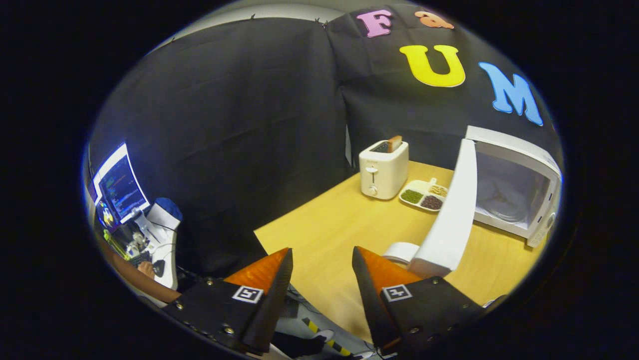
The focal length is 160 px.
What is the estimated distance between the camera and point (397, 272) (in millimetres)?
90

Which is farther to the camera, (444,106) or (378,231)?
(444,106)

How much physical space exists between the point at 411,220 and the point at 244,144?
2.430ft

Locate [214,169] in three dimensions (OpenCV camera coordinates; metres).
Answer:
(-0.499, -0.089, 0.624)

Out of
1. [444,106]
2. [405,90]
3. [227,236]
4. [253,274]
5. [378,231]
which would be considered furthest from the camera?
[227,236]

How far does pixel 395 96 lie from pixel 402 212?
0.667 metres

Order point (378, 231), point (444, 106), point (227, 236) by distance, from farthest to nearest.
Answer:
point (227, 236), point (444, 106), point (378, 231)

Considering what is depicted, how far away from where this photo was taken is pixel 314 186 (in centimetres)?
96.3

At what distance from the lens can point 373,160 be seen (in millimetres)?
452

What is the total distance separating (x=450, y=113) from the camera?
49.6 centimetres

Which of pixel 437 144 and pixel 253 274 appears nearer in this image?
pixel 253 274

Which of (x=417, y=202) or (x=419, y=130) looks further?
(x=419, y=130)

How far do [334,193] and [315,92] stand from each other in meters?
0.644

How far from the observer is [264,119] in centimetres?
68.2

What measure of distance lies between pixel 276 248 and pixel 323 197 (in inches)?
10.72

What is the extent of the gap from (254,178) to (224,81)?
0.586 m

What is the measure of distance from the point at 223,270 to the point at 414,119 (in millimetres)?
1495

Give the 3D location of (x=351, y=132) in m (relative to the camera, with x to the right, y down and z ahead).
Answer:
(0.178, -0.404, 1.006)

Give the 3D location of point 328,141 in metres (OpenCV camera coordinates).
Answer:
(0.028, -0.296, 0.917)

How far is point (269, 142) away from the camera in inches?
28.90

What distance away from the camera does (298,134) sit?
803mm

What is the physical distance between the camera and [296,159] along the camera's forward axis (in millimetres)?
844

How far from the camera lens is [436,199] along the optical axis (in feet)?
1.424
